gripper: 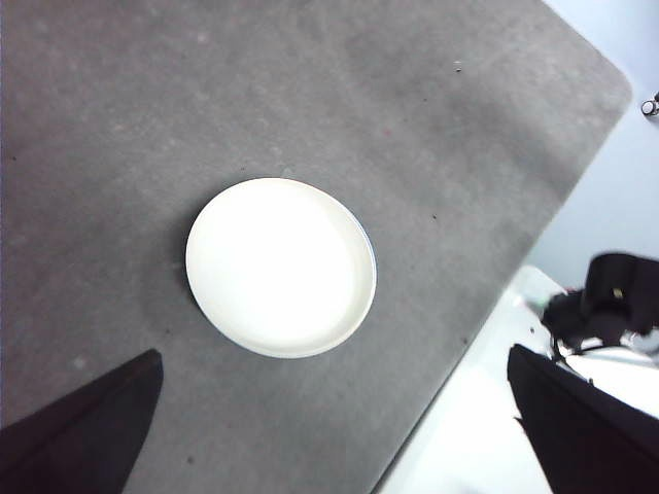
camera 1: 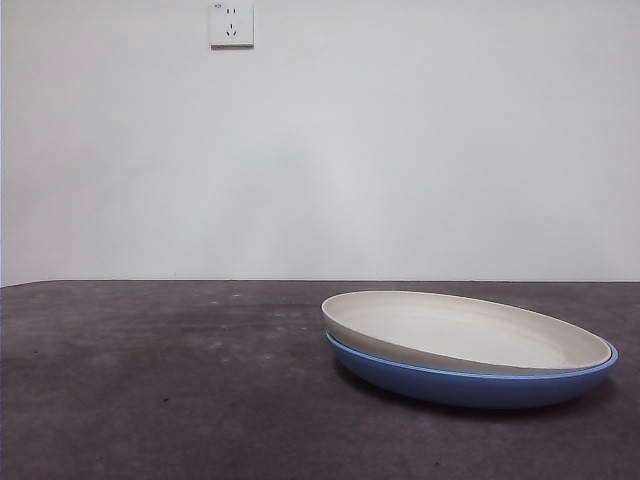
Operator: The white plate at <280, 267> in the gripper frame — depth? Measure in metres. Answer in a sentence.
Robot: Measured from the camera, the white plate at <280, 267> in the gripper frame is 0.512 meters away.
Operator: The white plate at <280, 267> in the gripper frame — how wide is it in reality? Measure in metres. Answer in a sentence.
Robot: Width-wise, the white plate at <280, 267> in the gripper frame comes in at 0.205 meters.
